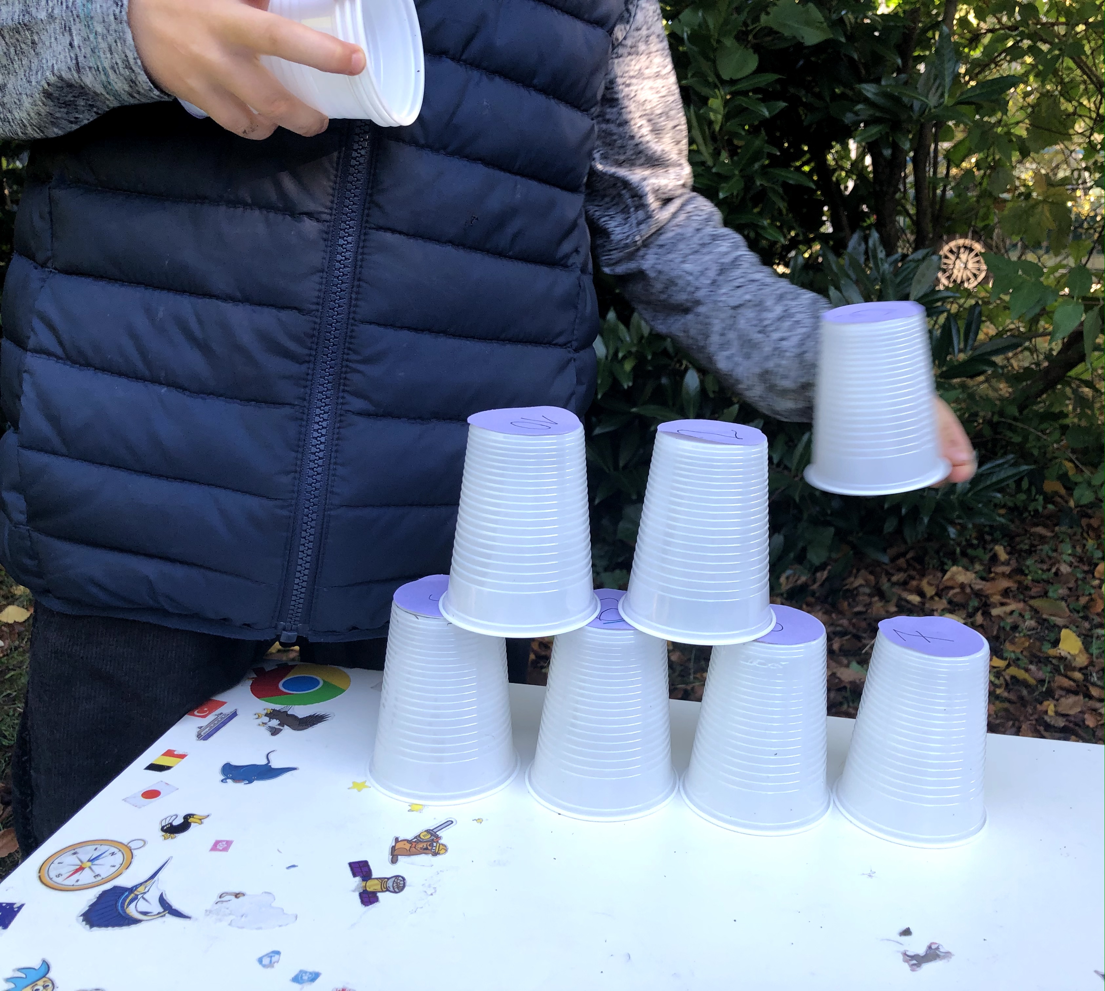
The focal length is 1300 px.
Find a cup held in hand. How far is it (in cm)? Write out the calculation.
Location: (875, 403)
Edge pixels: (875, 304), (875, 494)
Size in the image = 494 - 304 = 190 px
Real size ≈ 9.4 cm
Distance = focal length · real size / size in the image = 1300 · 9.4 / 190 = 64.3 cm
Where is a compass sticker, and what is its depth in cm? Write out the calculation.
Location: (87, 864)
Edge pixels: (39, 878), (145, 844)
Size in the image = √((145 - 39)² + (878 - 844)²) = 111 px
Real size ≈ 5.1 cm
Distance = focal length · real size / size in the image = 1300 · 5.1 / 111 = 59.7 cm
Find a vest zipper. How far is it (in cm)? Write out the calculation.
Location: (326, 372)
Edge pixels: (291, 642), (362, 121)
Size in the image = √((362 - 291)² + (642 - 121)²) = 526 px
Real size ≈ 27.5 cm
Distance = focal length · real size / size in the image = 1300 · 27.5 / 526 = 68.0 cm
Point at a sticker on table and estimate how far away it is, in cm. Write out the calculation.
Location: (130, 905)
Edge pixels: (79, 917), (166, 896)
Size in the image = √((166 - 79)² + (917 - 896)²) = 89 px
Real size ≈ 4.0 cm
Distance = focal length · real size / size in the image = 1300 · 4.0 / 89 = 58.4 cm
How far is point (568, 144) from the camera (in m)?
0.72
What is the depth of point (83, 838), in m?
0.61
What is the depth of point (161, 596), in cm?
69.8
